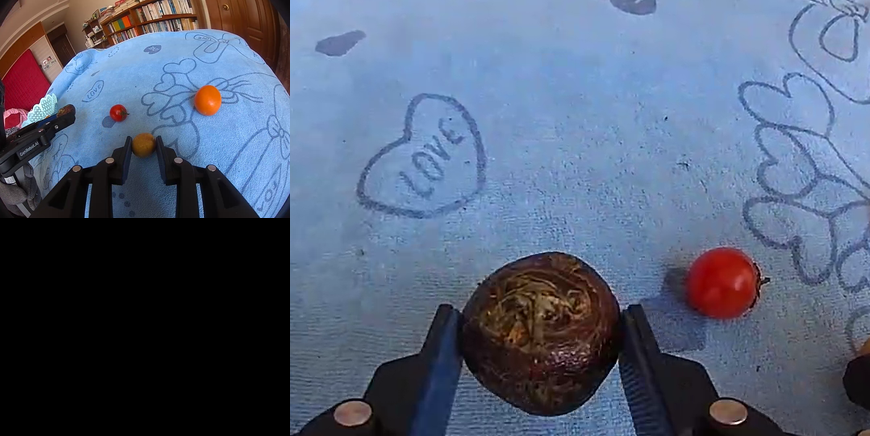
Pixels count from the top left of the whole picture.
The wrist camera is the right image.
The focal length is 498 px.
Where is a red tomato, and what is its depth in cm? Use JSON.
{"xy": [721, 282], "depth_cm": 16.9}
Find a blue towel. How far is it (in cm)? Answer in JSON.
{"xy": [543, 54], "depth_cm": 28.9}
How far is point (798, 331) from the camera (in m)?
0.17
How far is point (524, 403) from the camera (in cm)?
10.7
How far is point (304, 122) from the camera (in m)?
0.23
